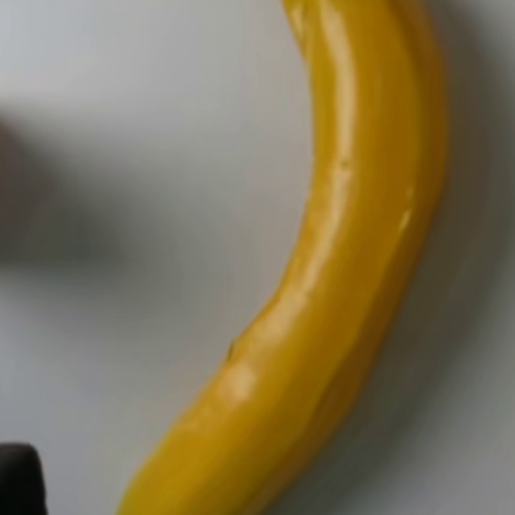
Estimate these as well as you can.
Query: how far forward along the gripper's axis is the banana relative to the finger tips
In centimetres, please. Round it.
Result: 9 cm
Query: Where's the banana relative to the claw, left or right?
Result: Left
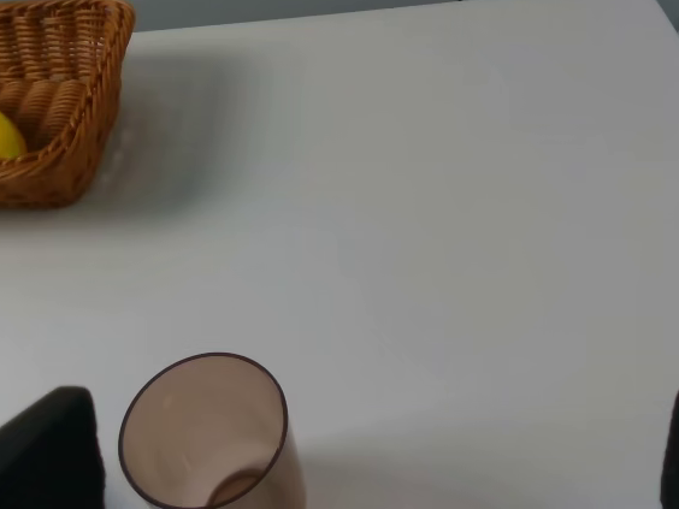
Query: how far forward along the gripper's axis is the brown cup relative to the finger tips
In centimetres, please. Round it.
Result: 19 cm
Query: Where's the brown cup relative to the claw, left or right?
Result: Left
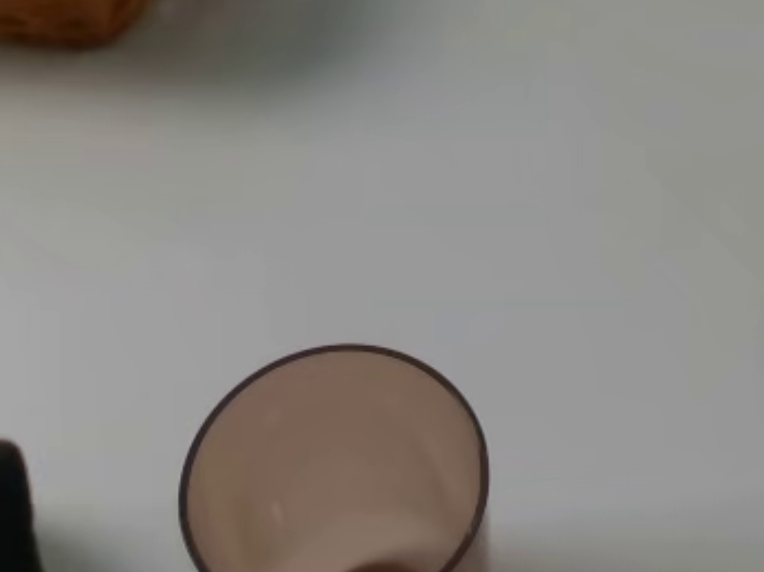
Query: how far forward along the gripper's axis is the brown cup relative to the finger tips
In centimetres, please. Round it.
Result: 19 cm
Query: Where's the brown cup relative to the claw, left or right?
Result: Left
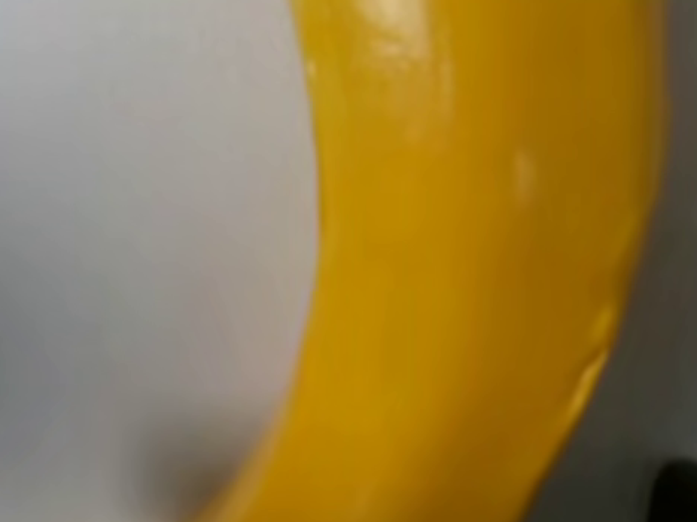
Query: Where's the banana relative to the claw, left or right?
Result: Right
